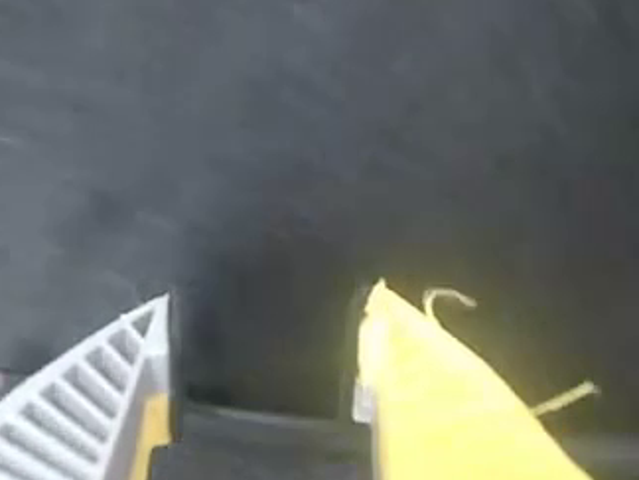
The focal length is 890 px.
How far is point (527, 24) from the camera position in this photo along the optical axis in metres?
0.118

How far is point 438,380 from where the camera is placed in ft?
0.348

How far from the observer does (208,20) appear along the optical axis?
11.7 centimetres

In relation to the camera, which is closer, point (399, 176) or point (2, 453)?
point (2, 453)

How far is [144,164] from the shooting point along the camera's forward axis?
0.400ft

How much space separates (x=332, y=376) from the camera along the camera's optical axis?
131 millimetres

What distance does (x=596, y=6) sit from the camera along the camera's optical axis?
0.117 meters

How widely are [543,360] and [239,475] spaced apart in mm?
47

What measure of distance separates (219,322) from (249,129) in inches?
1.11

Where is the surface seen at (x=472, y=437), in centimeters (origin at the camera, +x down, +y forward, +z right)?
(2.1, 9.7, 1.6)

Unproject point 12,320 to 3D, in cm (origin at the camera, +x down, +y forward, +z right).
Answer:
(1.2, 12.8, -4.4)

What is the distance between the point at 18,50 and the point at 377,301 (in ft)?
0.192

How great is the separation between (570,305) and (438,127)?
32 mm

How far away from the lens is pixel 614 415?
0.133m

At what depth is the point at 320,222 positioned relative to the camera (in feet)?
0.409

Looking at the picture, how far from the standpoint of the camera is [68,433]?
98 millimetres

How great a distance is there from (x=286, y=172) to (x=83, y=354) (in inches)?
1.43

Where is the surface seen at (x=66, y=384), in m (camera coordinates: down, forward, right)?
(0.017, 0.104, -0.029)

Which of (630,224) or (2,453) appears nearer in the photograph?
(2,453)

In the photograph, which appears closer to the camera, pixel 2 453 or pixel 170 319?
pixel 2 453

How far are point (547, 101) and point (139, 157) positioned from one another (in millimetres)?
56
